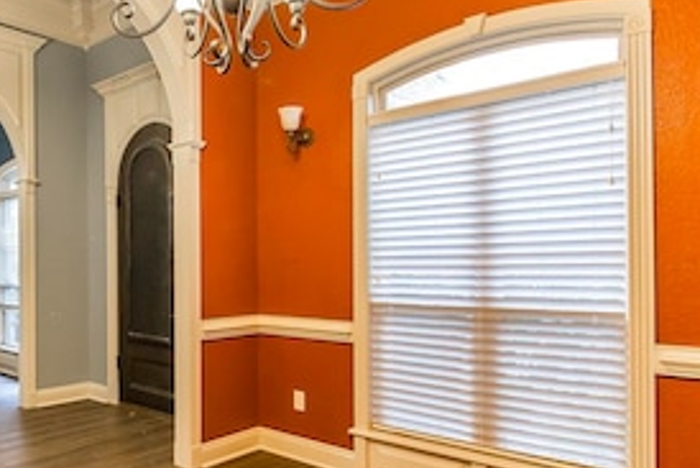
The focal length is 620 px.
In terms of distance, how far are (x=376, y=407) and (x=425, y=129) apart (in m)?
1.53

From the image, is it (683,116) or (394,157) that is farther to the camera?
(394,157)

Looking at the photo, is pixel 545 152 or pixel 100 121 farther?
pixel 100 121

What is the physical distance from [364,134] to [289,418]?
1782 mm

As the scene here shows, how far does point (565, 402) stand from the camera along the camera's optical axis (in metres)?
3.15

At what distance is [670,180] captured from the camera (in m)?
2.97

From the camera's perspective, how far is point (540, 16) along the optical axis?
322 centimetres

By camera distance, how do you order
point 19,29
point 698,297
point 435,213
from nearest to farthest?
point 698,297, point 435,213, point 19,29

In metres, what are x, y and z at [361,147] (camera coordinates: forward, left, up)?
(3.69, -0.01, 0.48)

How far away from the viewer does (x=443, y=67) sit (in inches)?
140

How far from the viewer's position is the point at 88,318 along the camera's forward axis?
17.2 feet

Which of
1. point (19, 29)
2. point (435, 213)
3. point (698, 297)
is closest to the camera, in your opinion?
point (698, 297)

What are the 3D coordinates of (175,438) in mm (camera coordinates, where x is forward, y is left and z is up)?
(3898, 1161, -1356)

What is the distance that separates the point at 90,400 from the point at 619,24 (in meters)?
4.54

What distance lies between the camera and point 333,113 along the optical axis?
12.5 ft

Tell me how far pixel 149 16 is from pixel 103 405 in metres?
3.23

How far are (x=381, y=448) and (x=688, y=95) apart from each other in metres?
2.13

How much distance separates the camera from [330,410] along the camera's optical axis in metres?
3.77

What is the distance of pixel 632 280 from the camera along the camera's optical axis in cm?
300

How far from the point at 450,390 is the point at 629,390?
76cm

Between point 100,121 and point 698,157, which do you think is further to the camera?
point 100,121

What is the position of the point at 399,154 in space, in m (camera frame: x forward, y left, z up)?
(3.60, -0.20, 0.42)

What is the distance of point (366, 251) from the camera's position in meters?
3.66
